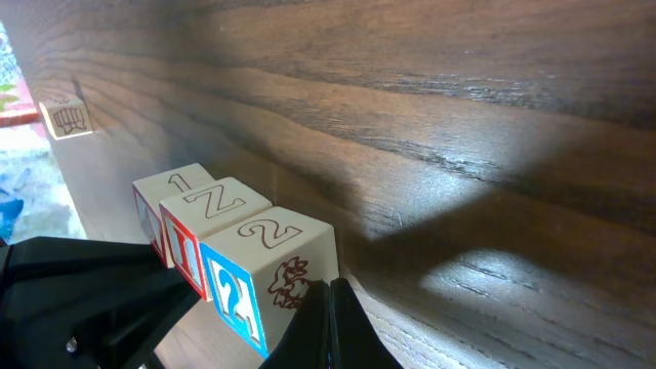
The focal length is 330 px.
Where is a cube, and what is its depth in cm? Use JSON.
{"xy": [272, 254], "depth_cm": 8.7}
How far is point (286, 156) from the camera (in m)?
0.11
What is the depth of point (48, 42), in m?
0.34
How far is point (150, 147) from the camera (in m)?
0.21
